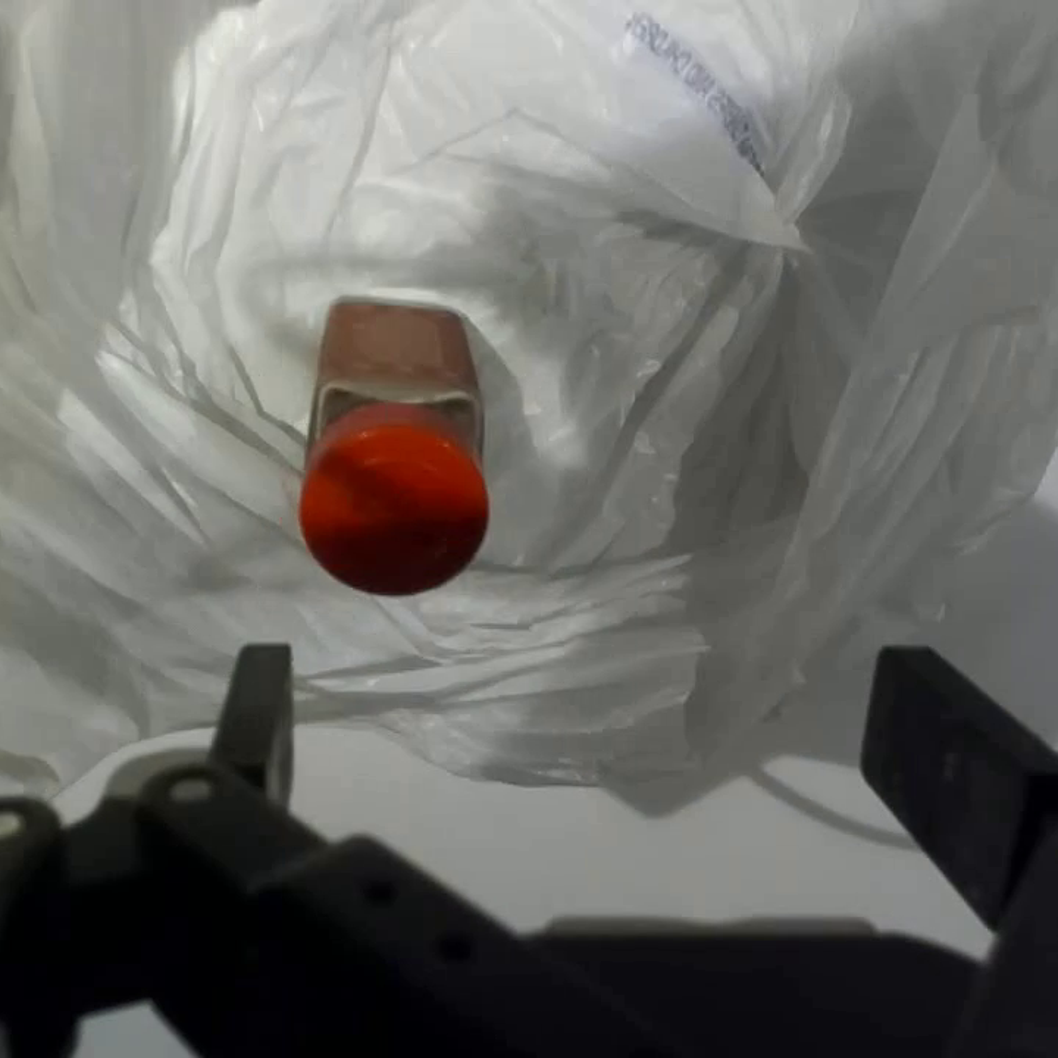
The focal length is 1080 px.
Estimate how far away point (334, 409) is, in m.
0.26
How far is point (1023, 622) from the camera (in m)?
0.39
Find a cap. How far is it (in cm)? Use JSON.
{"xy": [393, 501], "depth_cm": 24.1}
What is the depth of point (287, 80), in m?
0.29
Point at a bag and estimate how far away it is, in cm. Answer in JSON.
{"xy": [725, 196], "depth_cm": 30.1}
